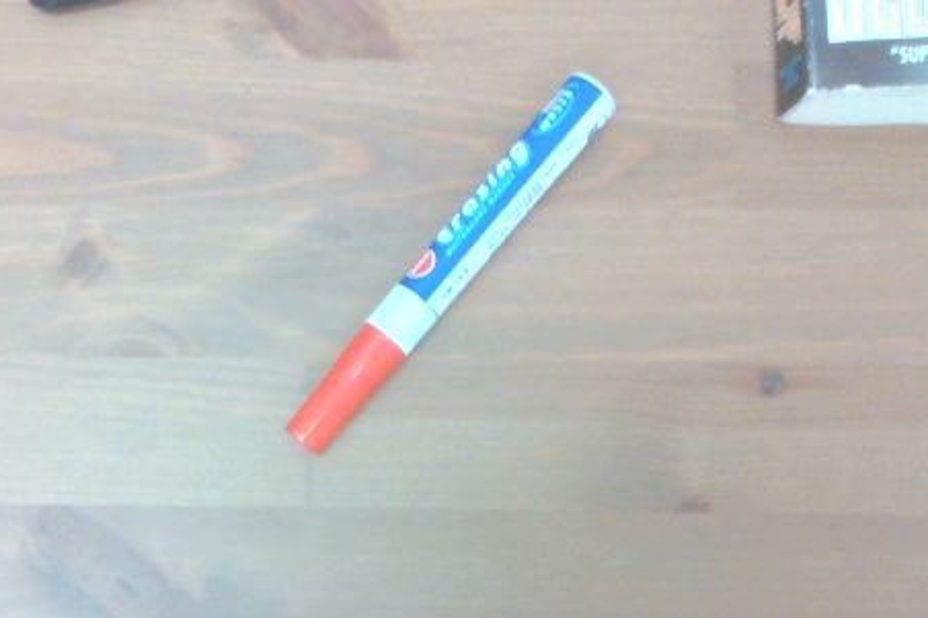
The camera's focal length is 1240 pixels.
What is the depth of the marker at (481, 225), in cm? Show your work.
True span: about 13.2 cm
Endpoints: (298, 443), (600, 85)
Span in pixels = sqrt((600 - 298)^2 + (443 - 85)^2) = 468 px
Depth = focal length * true span / span in pixels = 1240 * 13.2 / 468 = 35.0 cm
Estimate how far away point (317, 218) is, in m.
0.372
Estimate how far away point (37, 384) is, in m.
0.371
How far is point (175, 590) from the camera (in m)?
0.368
